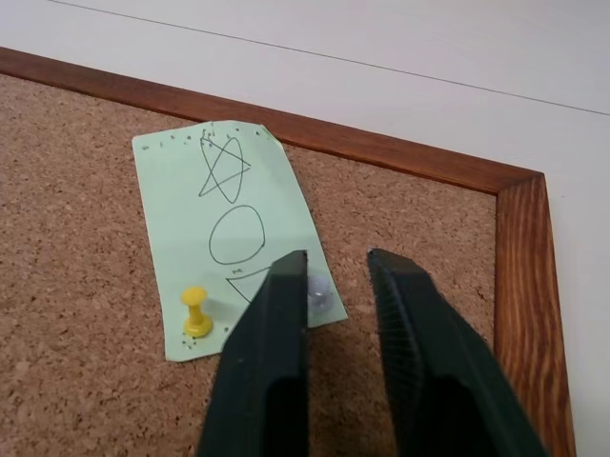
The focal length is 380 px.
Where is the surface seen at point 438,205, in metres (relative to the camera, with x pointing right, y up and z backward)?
(0.051, 0.009, -0.137)

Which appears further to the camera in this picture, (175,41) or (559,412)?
(175,41)

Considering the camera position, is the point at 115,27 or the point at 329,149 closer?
the point at 329,149

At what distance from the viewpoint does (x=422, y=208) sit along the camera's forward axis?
136mm

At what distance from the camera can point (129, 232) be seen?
0.123 metres

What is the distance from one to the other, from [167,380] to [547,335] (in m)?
0.104

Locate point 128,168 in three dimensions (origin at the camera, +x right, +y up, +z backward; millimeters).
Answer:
(-65, 23, -143)

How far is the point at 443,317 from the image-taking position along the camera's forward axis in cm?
6.9

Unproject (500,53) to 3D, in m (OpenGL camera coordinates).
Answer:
(0.128, 0.112, -0.235)

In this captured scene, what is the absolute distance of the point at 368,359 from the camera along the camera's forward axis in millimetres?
100

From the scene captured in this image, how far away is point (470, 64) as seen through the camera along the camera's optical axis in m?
0.225

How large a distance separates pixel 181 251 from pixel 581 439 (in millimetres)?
123

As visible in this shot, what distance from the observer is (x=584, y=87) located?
8.33 inches

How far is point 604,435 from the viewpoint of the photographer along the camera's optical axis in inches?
3.85

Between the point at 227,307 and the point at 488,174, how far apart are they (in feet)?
0.363

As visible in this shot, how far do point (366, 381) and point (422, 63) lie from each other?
0.199m

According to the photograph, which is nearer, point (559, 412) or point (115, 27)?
point (559, 412)

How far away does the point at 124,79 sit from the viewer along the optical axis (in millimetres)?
178

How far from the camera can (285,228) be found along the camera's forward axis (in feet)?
0.403

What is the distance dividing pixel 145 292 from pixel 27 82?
5.56 inches

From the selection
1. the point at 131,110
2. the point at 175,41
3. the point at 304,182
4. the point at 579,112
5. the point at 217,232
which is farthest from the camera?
the point at 175,41

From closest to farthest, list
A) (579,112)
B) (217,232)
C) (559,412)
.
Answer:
(559,412), (217,232), (579,112)

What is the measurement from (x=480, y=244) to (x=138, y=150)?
0.126 m
